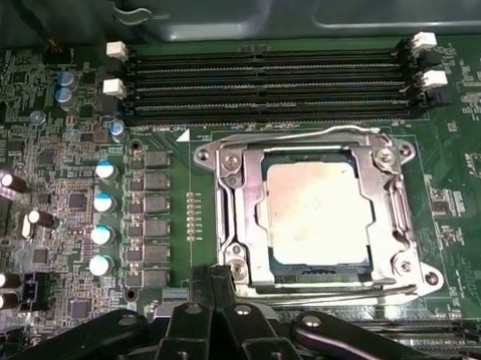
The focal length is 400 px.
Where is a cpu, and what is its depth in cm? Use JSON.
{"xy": [316, 213], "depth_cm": 17.1}
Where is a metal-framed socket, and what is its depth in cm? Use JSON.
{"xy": [231, 184], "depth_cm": 18.2}
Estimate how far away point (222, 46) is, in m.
0.21
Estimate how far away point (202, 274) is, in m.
0.14
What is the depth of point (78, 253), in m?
0.18
